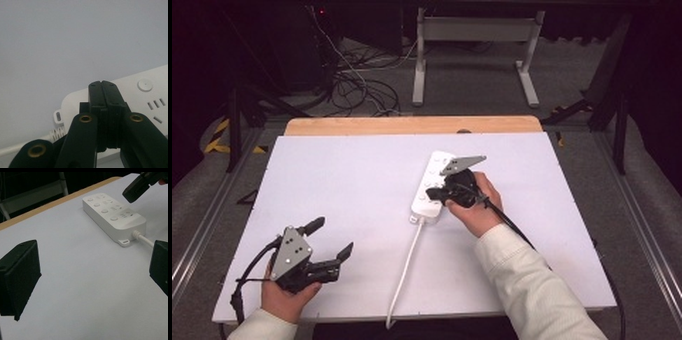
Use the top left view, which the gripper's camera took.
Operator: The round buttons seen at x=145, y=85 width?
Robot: 1.5 cm
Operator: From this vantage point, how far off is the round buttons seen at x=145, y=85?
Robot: 15.4 cm
